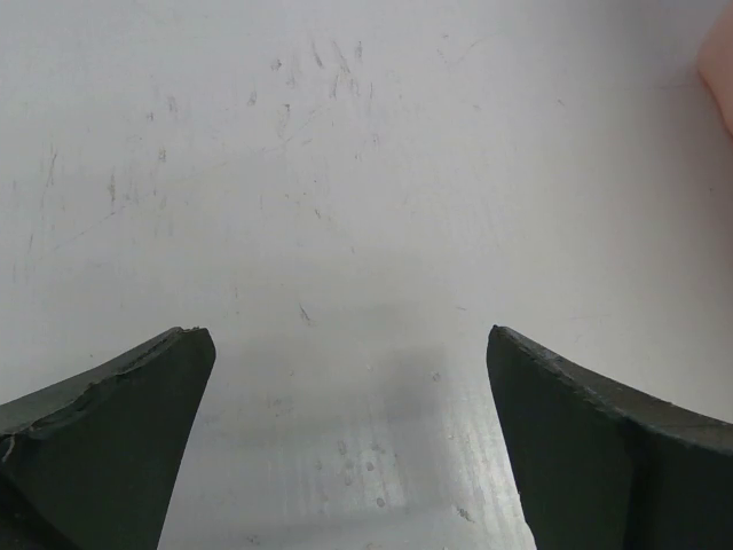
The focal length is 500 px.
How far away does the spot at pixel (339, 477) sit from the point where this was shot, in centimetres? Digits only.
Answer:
18.2
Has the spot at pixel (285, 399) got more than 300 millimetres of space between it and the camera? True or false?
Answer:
false
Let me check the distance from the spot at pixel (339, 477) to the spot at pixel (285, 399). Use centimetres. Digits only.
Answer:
3.5
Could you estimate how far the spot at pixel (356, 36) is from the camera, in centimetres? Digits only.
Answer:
24.4
